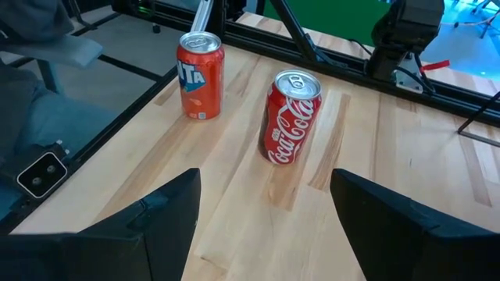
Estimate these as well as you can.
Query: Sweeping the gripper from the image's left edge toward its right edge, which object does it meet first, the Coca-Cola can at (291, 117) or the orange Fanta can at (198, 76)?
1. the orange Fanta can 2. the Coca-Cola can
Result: 1
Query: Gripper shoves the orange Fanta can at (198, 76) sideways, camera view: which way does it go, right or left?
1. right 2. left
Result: 2
